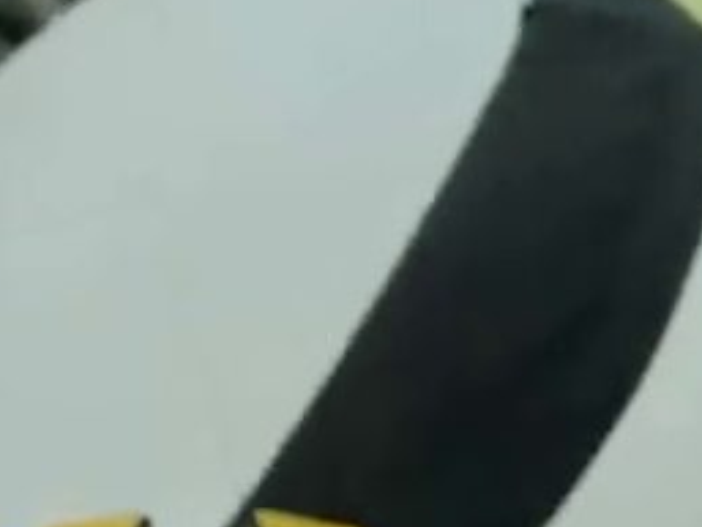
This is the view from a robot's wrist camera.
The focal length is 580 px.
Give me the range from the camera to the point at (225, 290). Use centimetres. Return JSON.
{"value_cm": 26.0}
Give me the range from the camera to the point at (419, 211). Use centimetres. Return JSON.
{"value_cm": 24.6}
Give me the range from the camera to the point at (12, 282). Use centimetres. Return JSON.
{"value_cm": 33.5}
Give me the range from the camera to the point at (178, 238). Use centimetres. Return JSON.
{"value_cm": 29.7}
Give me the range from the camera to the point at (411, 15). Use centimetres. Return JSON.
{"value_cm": 35.5}
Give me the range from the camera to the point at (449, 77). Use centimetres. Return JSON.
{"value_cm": 29.8}
